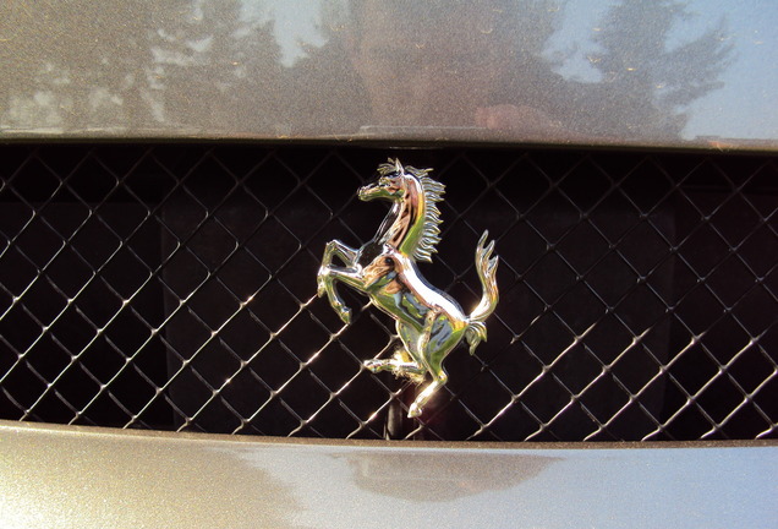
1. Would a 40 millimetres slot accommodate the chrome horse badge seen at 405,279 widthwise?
No.
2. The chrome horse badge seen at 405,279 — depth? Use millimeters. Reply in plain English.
That's 380 millimetres.
